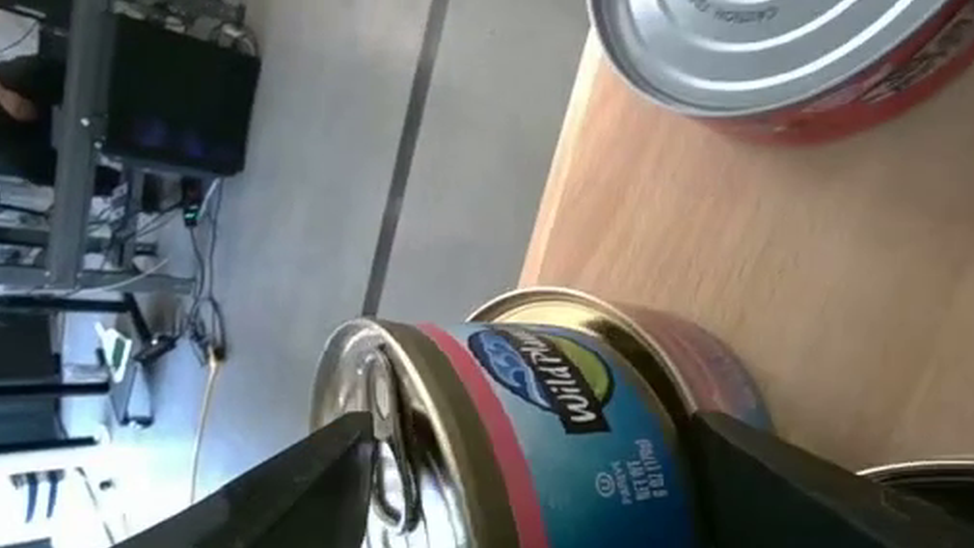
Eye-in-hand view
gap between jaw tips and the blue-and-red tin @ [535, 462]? 17 mm, roughly.
